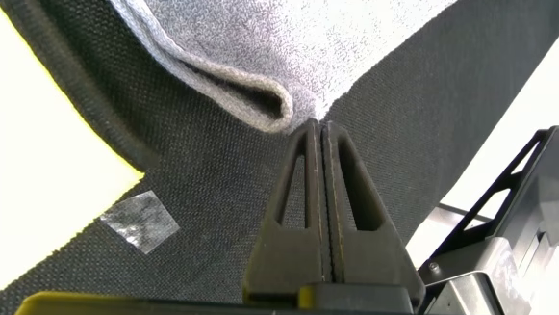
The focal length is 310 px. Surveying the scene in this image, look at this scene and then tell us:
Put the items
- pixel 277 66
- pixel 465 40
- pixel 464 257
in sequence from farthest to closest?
1. pixel 464 257
2. pixel 465 40
3. pixel 277 66

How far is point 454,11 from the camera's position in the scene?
0.246 m

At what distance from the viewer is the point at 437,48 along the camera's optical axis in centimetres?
24.0

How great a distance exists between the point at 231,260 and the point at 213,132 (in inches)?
2.56

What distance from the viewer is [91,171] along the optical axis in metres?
0.098

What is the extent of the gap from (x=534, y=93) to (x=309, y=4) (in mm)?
422

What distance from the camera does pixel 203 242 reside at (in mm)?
144

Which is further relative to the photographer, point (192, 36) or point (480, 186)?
point (480, 186)

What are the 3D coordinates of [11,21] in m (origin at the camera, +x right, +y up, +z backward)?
(-0.074, 0.037, -0.085)

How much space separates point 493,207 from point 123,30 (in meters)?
0.409

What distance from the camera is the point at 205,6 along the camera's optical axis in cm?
12.3

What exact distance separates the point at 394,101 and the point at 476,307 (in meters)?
0.269

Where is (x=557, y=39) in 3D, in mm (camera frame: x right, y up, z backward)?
(369, 156, -410)

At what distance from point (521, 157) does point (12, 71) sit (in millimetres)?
502

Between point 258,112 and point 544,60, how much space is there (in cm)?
46.4

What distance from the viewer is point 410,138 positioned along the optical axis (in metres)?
0.236

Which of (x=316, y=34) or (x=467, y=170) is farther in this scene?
(x=467, y=170)

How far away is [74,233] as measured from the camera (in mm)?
98

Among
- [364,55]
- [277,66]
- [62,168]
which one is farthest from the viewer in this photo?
[364,55]

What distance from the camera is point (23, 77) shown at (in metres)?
0.087

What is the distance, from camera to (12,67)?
0.281 feet

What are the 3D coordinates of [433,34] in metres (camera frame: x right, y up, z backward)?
(0.115, 0.092, -0.232)

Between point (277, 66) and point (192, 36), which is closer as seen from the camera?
point (192, 36)
